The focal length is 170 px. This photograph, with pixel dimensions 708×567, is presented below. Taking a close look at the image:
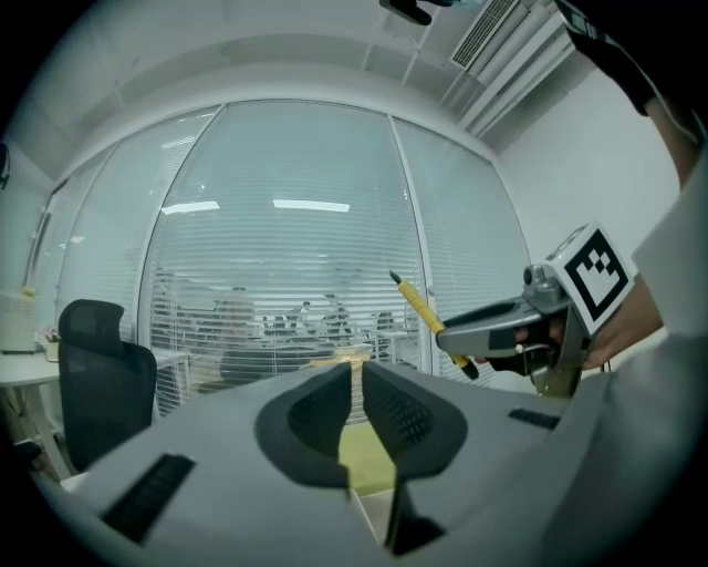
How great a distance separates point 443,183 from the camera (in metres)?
0.761

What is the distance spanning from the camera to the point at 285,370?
44.4 cm

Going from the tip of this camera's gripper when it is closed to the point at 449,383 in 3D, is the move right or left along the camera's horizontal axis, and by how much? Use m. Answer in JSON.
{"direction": "right", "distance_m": 0.037}

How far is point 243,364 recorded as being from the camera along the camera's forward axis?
1.362 ft

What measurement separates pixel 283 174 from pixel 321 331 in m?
0.597

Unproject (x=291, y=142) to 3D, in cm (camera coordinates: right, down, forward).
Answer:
(-28.3, -62.7, 59.0)

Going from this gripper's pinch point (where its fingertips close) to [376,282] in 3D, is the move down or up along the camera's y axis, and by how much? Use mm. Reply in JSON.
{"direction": "up", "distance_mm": 51}

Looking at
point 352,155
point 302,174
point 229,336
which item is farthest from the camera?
point 352,155

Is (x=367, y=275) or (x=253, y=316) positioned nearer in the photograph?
(x=253, y=316)

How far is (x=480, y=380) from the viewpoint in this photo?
1.915 ft

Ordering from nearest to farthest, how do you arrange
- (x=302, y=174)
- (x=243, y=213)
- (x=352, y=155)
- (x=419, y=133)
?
(x=243, y=213) < (x=302, y=174) < (x=352, y=155) < (x=419, y=133)

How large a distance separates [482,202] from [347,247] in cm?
95.5

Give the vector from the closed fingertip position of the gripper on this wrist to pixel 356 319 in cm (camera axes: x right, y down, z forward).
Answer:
(-0.2, 6.4, 41.0)

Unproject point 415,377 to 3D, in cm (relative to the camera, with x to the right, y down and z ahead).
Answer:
(3.2, 5.0, 7.9)

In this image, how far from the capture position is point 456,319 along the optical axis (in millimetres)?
184

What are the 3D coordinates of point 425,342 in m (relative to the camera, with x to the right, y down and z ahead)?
(0.256, 0.219, 0.559)

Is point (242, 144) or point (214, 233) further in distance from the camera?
point (242, 144)

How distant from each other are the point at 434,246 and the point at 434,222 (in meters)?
0.124

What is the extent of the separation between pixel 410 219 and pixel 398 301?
13.55 inches

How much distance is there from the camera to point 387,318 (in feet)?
1.786

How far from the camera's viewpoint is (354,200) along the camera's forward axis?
60.0cm

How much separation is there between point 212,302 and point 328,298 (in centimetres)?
36.2

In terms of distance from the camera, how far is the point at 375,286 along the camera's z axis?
55.4 centimetres

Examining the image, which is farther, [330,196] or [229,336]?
[330,196]

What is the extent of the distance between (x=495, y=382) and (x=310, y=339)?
35.54 inches

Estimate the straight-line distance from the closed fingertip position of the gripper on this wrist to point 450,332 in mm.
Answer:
95

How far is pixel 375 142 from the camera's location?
2.324 ft
